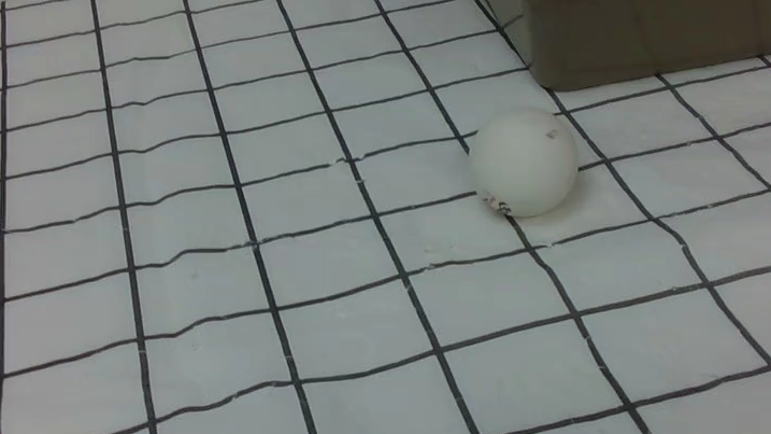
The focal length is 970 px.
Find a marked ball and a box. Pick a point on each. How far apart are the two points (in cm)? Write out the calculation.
Marked ball: at (523, 161), depth ~ 35.6 cm
Box: at (743, 5), depth ~ 40.8 cm
Offset across the image ~ 12.4 cm
Depth offset = 40.8 - 35.6 = 5.2 cm
Total distance = sqrt(offset across the image**2 + depth offset**2) = sqrt(12.4**2 + 5.2**2) = 13.4 cm
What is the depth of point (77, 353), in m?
0.34
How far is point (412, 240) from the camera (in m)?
0.37
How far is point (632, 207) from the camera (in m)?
0.38
